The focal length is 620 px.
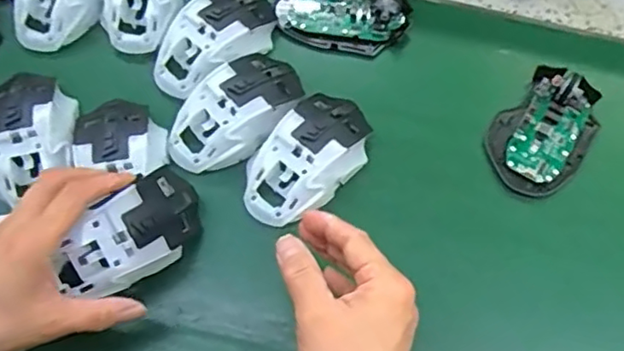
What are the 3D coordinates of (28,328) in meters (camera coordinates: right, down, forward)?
(-0.162, 0.087, 0.365)

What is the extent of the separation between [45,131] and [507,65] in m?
0.37

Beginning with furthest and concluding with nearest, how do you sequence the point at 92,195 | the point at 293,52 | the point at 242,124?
the point at 293,52 > the point at 242,124 > the point at 92,195

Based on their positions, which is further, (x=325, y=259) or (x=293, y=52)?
(x=293, y=52)

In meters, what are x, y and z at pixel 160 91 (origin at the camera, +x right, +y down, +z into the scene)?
(-0.121, -0.067, 0.505)

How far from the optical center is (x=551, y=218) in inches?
18.95

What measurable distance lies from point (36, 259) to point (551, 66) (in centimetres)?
41.4

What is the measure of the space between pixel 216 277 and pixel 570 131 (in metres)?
0.30

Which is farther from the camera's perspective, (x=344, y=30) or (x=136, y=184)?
(x=344, y=30)

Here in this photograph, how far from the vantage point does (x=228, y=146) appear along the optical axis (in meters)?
0.48

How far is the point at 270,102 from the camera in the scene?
0.48 m

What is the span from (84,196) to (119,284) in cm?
6.2

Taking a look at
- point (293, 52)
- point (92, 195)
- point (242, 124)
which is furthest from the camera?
point (293, 52)

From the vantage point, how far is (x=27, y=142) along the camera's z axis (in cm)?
46.2

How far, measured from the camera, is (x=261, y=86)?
483 millimetres

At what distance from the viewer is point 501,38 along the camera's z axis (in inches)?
21.30

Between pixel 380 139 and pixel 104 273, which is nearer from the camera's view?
pixel 104 273

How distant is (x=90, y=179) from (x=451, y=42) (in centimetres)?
31.6

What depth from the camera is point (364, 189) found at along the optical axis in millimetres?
479

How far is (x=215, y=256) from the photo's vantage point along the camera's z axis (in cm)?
48.2

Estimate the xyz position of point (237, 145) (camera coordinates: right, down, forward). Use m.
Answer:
(-0.056, -0.023, 0.478)

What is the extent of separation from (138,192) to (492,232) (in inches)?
10.28

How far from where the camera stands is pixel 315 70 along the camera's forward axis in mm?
513
